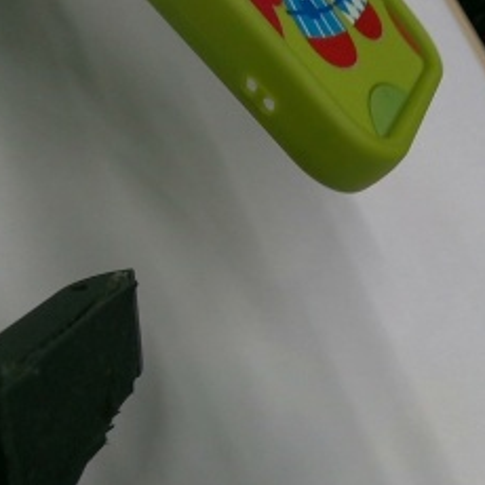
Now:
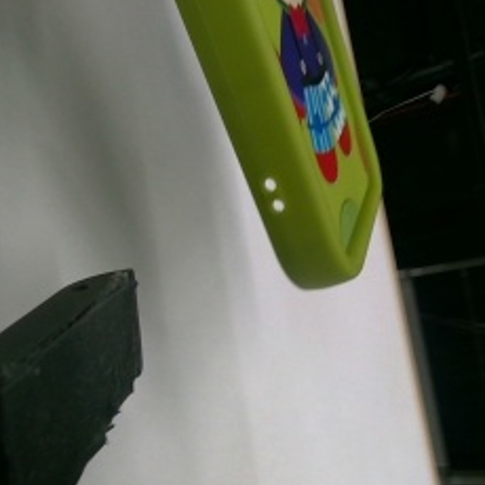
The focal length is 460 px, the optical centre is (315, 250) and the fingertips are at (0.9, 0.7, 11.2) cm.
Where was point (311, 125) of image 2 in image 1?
[294, 11]
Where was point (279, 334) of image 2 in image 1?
[413, 270]
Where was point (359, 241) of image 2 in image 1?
[405, 121]
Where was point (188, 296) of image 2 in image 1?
[296, 253]
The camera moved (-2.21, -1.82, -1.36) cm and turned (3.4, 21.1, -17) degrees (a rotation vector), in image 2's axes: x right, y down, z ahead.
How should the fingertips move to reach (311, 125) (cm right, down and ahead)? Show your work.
Match in image 1: (294, 11)
Lens distortion: small
Corrected for the turn = (294, 11) rotated by (-3.4, -21.1, 17) degrees = (192, 11)
Shift in x = 192 − 311 = -119 px
Pixels from centre = 192 − 315 = -123 px
Depth = (focal length × move right − pixels from centre × move ahead) / shift = (460 × (-2.21) − (-123) × (-1.36)) / (-119) = (-1016.6 − 167.28) / (-119) = -1183.88 / (-119) = 9.9 cm
Right of the camera = (x − centre x) × depth / focal length = (311 − 315) × 9.9 / 460 = -0.1 cm
Down from the camera = (y − centre y) × depth / focal length = (125 − 250) × 9.9 / 460 = -2.7 cm
From the fingertips = (right, down, depth) − fingertips = (-0.1, -2.7, 9.9) − (0.9, 0.7, 11.2) = (-1.0, -3.4, -1.3) cm
Between the fingers? no
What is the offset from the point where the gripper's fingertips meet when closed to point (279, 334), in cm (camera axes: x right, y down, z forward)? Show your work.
Match in image 1: (413, 270)
Lens distortion: small
Corrected for the turn = (413, 270) rotated by (-3.4, -21.1, 17) degrees = (230, 300)
Shift in x = 230 − 279 = -49 px
Pixels from centre = 230 − 315 = -85 px
Depth = (focal length × move right − pixels from centre × move ahead) / shift = (460 × (-2.21) − (-85) × (-1.36)) / (-49) = (-1016.6 − 115.6) / (-49) = -1132.2 / (-49) = 23.1 cm
Right of the camera = (x − centre x) × depth / focal length = (279 − 315) × 23.1 / 460 = -1.8 cm
Down from the camera = (y − centre y) × depth / focal length = (334 − 250) × 23.1 / 460 = 4.2 cm
From the fingertips = (right, down, depth) − fingertips = (-1.8, 4.2, 23.1) − (0.9, 0.7, 11.2) = (-2.7, 3.5, 11.9) cm
Between the fingers? no
